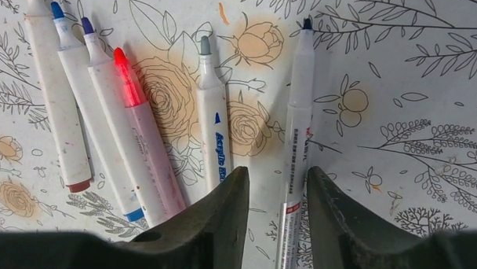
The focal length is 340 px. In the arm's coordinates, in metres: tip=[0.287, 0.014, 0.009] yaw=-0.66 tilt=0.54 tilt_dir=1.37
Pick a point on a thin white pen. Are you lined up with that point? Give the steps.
Thin white pen: at (296, 127)
Going straight down, the gripper lands at: (279, 168)
Offset right in the picture ≈ 0.008 m
Offset up in the picture ≈ 0.022 m
Picture right, in the arm's axes = (cos(yaw), sin(yaw)) = (cos(-0.66), sin(-0.66)) = (0.790, -0.613)
Picture up, in the arm's axes = (-sin(yaw), cos(yaw)) = (0.613, 0.790)
Move = offset right · picture right + offset up · picture up = 0.008 · (0.790, -0.613) + 0.022 · (0.613, 0.790) = (0.020, 0.012) m
New position = tip + move = (0.287, 0.014) + (0.020, 0.012) = (0.307, 0.026) m
Distance to move = √(0.020² + 0.012²) = 0.023 m
Lined up (within 0.02 m)? 0.023 ≥ 0.02, so no
